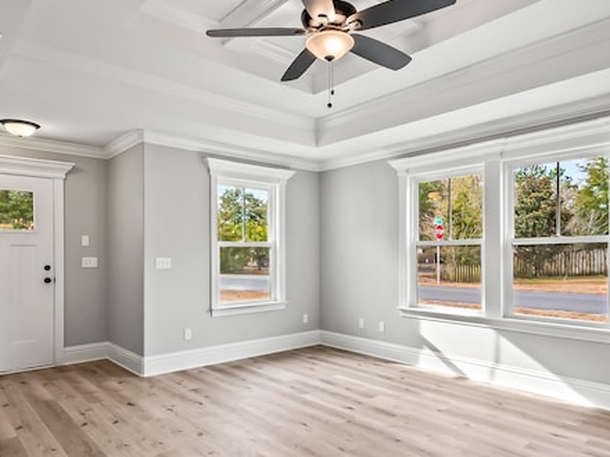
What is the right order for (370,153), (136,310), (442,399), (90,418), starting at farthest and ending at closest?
(370,153), (136,310), (442,399), (90,418)

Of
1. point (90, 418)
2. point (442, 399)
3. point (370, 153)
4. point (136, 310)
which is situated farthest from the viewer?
point (370, 153)

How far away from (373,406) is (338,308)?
7.42 feet

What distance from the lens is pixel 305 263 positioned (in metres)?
6.13

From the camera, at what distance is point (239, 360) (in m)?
5.26

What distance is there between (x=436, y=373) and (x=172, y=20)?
408cm

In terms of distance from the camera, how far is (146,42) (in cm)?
331

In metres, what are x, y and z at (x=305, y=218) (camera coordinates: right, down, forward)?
(0.00, -0.13, 6.17)

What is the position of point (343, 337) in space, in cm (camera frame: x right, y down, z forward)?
(48, 141, 591)

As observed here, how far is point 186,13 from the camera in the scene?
331 centimetres

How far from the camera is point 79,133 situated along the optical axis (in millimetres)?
4695

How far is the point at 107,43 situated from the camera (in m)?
3.29

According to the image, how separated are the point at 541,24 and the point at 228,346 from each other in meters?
4.19

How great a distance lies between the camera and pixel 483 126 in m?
4.56

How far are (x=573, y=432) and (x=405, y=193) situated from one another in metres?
2.81

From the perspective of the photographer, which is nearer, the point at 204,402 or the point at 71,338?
the point at 204,402

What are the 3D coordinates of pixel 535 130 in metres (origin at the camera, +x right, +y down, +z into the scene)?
(2.04, -0.86, 4.26)

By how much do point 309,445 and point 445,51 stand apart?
9.74 ft

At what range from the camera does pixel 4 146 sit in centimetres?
471

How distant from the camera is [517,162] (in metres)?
4.45

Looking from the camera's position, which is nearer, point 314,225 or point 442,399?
point 442,399

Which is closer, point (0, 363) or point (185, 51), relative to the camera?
point (185, 51)

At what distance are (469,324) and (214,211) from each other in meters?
2.96
